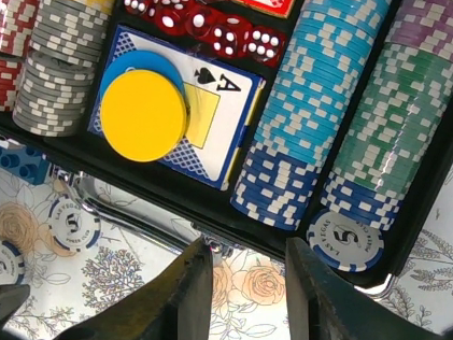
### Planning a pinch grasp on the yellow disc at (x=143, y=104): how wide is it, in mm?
50 mm

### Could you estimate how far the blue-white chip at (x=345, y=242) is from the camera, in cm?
24.1 cm

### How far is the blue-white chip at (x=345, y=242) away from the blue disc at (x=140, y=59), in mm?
149 mm

